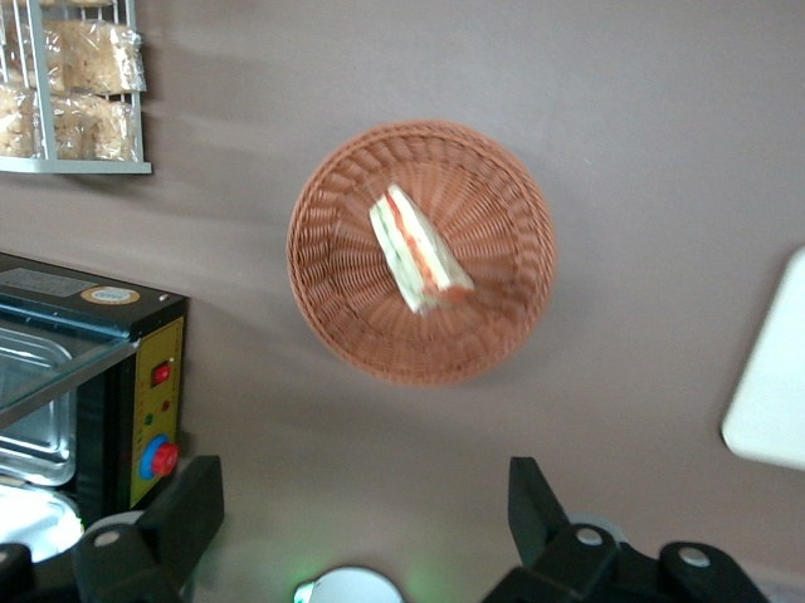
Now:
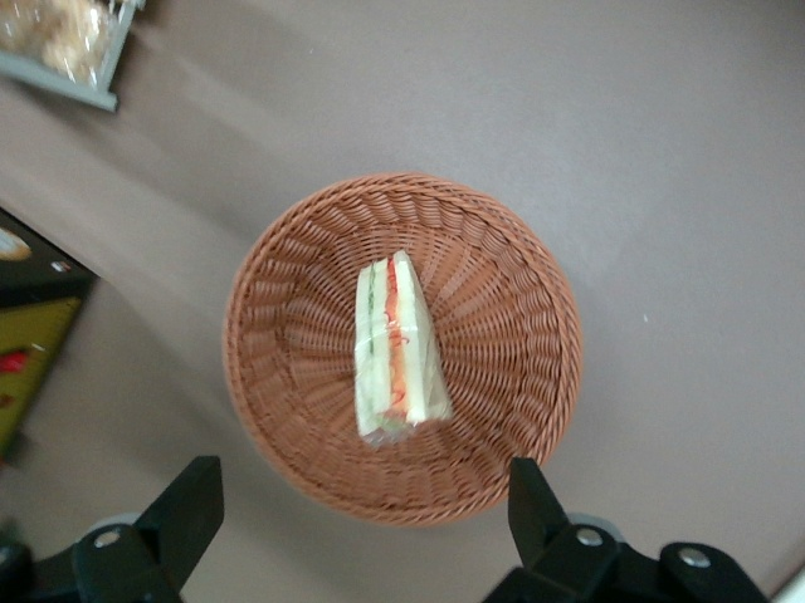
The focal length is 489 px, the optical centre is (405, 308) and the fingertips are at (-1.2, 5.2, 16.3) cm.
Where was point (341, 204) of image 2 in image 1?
[338, 169]
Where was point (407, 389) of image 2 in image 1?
[432, 270]
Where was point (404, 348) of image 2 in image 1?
[419, 246]
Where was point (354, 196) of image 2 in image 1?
[344, 160]
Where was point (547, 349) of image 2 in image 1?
[522, 211]
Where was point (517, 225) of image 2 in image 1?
[464, 132]
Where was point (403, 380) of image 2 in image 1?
[426, 265]
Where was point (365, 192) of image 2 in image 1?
[351, 154]
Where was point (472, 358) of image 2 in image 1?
[472, 241]
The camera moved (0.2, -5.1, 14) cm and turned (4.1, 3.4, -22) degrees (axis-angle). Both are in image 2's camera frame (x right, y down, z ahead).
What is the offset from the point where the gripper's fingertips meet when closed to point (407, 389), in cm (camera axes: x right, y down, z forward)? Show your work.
In image 1: (432, 270)
Lens distortion: small
Without the rotation = (432, 270) rotated by (-4.1, -3.4, 22) degrees = (409, 312)
Parallax in y = 312 - 389 = -77 px
Pixels from centre = 312 - 308 = 4 px
Depth = (focal length * move down - pixels from centre * move ahead) / parallax = (489 * (-5.1) - 4 * 14) / (-77) = (-2493.9 - 56) / (-77) = -2549.9 / (-77) = 33.1 cm
Right of the camera = (x - centre x) * depth / focal length = (407 - 405) * 33.1 / 489 = 0.1 cm
Down from the camera = (y - centre y) * depth / focal length = (389 - 308) * 33.1 / 489 = 5.5 cm
From the fingertips = (right, down, depth) - fingertips = (0.1, 5.5, 33.1) - (-1.2, 5.2, 16.3) = (1.3, 0.3, 16.8) cm
Would closing now pinch that exact spot? no
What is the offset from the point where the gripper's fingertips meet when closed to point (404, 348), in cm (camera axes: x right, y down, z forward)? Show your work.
In image 1: (419, 246)
Lens distortion: small
Without the rotation = (419, 246) rotated by (-4.1, -3.4, 22) degrees = (406, 285)
Parallax in y = 285 - 348 = -63 px
Pixels from centre = 285 - 308 = -23 px
Depth = (focal length * move down - pixels from centre * move ahead) / parallax = (489 * (-5.1) - (-23) * 14) / (-63) = (-2493.9 - (-322)) / (-63) = -2171.9 / (-63) = 34.5 cm
Right of the camera = (x - centre x) * depth / focal length = (404 - 405) * 34.5 / 489 = -0.1 cm
Down from the camera = (y - centre y) * depth / focal length = (348 - 308) * 34.5 / 489 = 2.8 cm
From the fingertips = (right, down, depth) - fingertips = (-0.1, 2.8, 34.5) - (-1.2, 5.2, 16.3) = (1.1, -2.4, 18.2) cm
Would closing now pinch that exact spot? no
